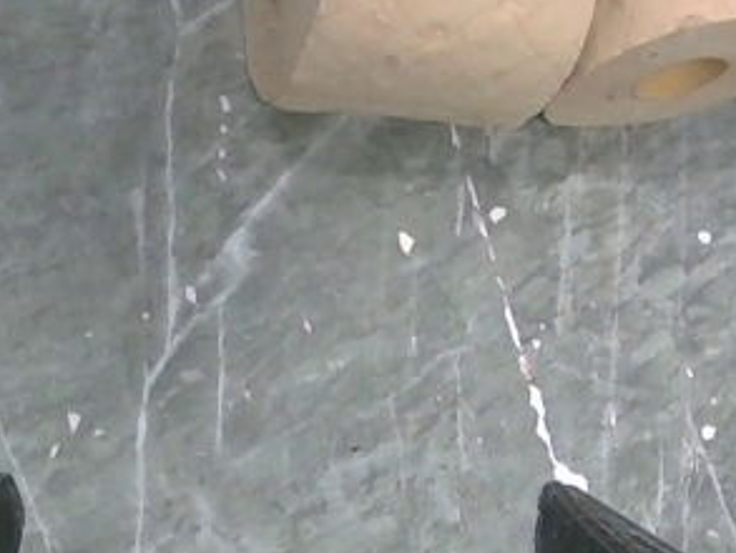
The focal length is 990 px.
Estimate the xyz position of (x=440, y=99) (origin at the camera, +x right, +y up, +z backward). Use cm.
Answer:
(2.7, 6.6, -38.5)

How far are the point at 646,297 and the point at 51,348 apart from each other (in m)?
0.269

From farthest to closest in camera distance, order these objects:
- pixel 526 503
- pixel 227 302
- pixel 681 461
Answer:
pixel 681 461 > pixel 526 503 > pixel 227 302

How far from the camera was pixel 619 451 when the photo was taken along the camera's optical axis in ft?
1.441

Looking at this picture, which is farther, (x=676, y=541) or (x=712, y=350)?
(x=712, y=350)

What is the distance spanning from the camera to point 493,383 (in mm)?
425

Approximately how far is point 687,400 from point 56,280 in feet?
0.938

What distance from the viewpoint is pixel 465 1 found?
35.5cm

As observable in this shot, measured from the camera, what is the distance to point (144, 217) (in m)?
0.387

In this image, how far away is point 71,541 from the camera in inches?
13.60

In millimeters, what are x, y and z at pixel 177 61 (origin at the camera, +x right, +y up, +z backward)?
(-78, 87, -410)

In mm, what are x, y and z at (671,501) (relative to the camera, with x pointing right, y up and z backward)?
(137, -102, -443)

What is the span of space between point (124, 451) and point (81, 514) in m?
0.028

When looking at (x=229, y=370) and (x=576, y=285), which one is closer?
(x=229, y=370)

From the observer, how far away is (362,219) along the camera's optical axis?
0.422 m

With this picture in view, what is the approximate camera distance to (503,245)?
444mm

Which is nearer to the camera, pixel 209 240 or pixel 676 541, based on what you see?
pixel 209 240

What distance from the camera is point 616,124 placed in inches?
18.82

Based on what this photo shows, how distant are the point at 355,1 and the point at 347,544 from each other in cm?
20.2

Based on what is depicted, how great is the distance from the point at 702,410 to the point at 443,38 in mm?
220

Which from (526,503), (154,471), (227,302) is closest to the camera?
(154,471)

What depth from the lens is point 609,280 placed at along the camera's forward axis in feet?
1.509

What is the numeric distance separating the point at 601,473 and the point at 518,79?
17.5 cm
